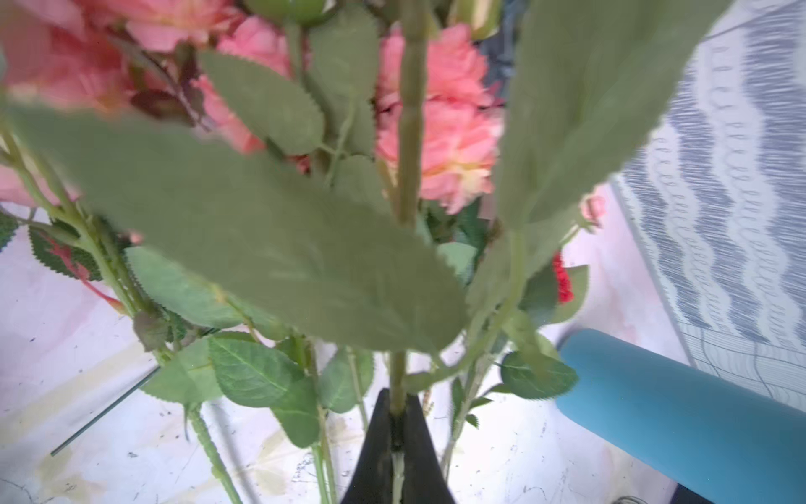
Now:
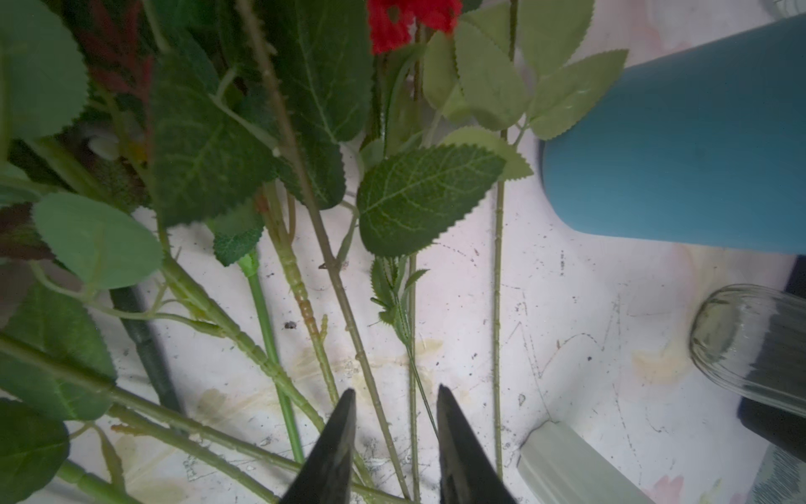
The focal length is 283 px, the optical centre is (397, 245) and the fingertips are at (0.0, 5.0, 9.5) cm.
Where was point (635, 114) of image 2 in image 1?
[618, 369]
